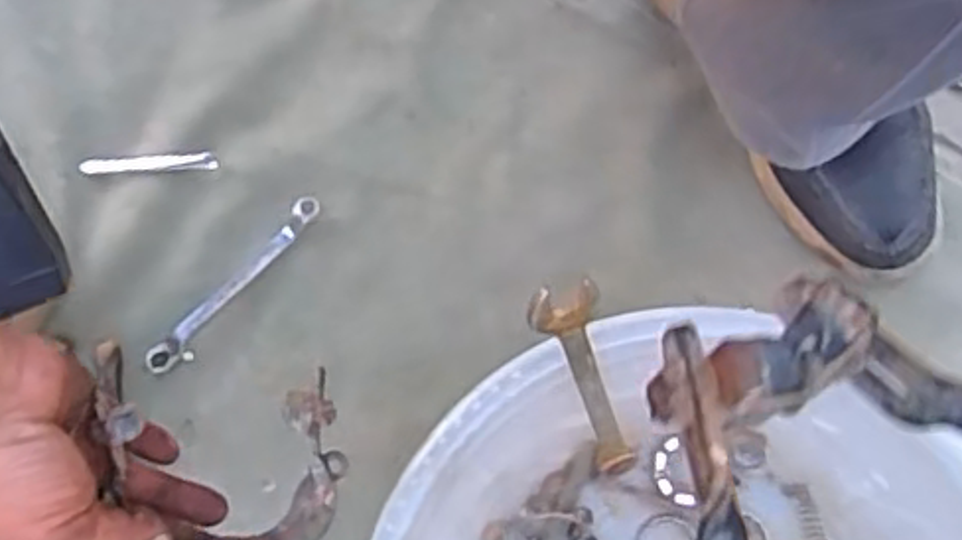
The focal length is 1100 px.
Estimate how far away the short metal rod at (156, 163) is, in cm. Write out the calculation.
Edges: (79, 169), (218, 161)
Real size ≈ 8.8 cm
Size in pixels = √((218 - 79)² + (169 - 161)²) = 139 px
Distance from the camera = focal length × real size / size in pixels = 1100 × 8.8 / 139 = 69.6 cm
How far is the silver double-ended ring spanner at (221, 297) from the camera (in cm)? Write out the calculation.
Edges: (320, 203), (149, 374)
Real size ≈ 15.0 cm
Size in pixels = √((320 - 149)² + (374 - 203)²) = 242 px
Distance from the camera = focal length × real size / size in pixels = 1100 × 15.0 / 242 = 68.2 cm
